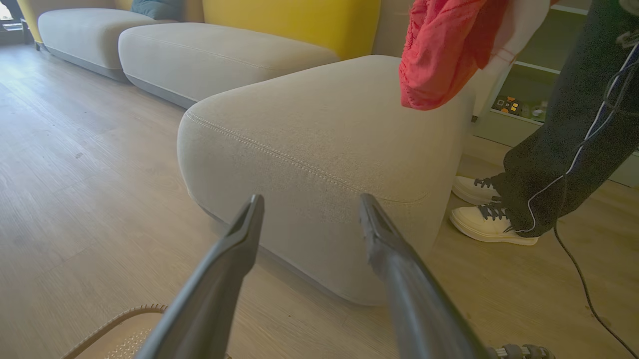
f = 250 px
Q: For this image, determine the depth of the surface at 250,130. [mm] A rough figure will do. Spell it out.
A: four hundred fifty-four millimetres
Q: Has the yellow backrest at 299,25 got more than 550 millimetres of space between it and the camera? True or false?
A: true
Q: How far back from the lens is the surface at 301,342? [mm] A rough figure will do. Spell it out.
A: four hundred eighty-six millimetres
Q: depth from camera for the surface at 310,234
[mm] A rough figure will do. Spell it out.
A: four hundred nineteen millimetres
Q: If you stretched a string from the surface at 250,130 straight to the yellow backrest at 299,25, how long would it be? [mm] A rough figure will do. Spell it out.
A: nine hundred seventy-nine millimetres
